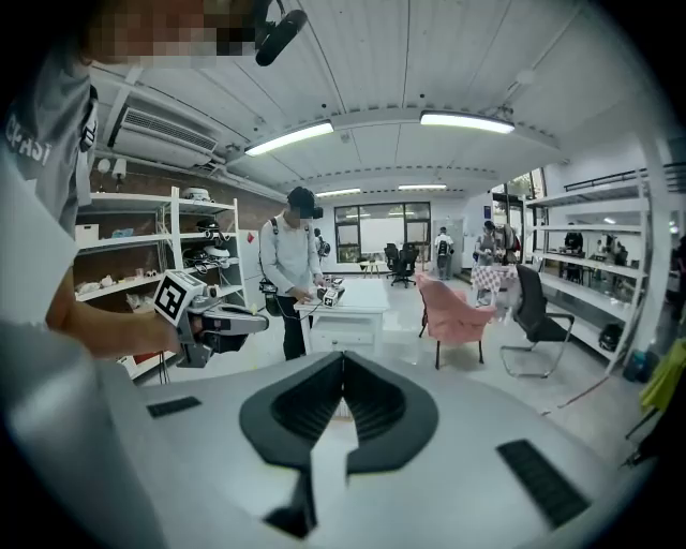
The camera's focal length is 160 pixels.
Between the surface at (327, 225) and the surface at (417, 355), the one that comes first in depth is the surface at (417, 355).
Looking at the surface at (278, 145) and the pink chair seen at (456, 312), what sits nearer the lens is the pink chair seen at (456, 312).
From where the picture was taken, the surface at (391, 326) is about 2.03 m away.
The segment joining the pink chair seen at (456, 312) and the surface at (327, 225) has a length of 4.28 m.
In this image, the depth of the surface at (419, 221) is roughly 4.34 m.
